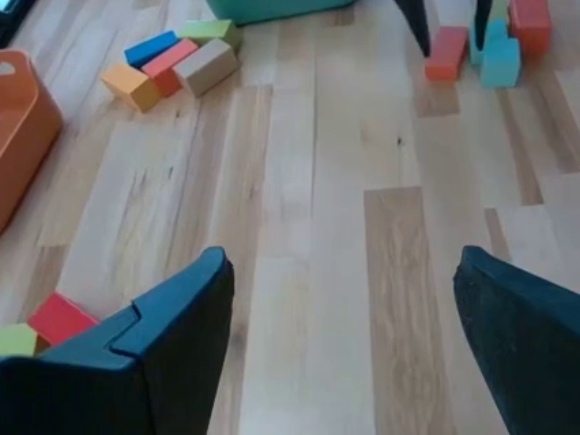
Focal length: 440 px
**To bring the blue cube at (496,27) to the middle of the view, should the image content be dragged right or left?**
Left

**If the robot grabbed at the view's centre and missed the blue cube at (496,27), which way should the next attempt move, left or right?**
Right

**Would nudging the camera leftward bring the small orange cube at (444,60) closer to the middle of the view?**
No

